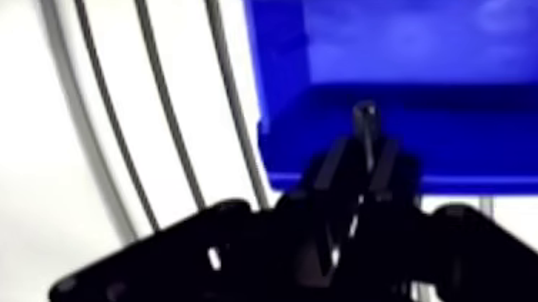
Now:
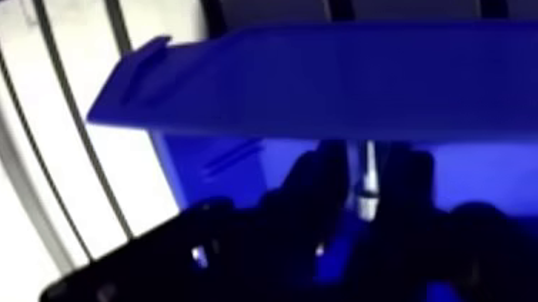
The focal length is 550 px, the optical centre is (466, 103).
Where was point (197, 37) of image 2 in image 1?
out of view
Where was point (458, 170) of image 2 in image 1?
[446, 51]
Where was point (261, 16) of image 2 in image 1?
out of view
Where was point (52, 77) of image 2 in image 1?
[129, 0]
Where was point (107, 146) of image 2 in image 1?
[173, 53]
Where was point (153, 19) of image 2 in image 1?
out of view
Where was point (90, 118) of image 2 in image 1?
out of view
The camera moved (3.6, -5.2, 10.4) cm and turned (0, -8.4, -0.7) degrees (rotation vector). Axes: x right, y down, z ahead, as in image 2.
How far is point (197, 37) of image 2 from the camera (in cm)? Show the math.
Same point in image 1: out of view, so can't triangulate
Depth by eye ≈ 18.7 cm
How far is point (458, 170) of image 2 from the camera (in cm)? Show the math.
Same point in image 1: (446, 51)
Lens distortion: small
With the camera's turn undone = (446, 51) rotated by (0, 8.4, 0.7) degrees = (528, 51)
Parallax in y = 51 - 170 = -119 px
Pixels from centre = 51 - 103 = -52 px
Depth = (focal length · move down - pixels from centre · move ahead) / parallax = (550 · (-5.2) - (-52) · 10.4) / (-119) = (-2860 - (-540.8)) / (-119) = -2319.2 / (-119) = 19.5 cm
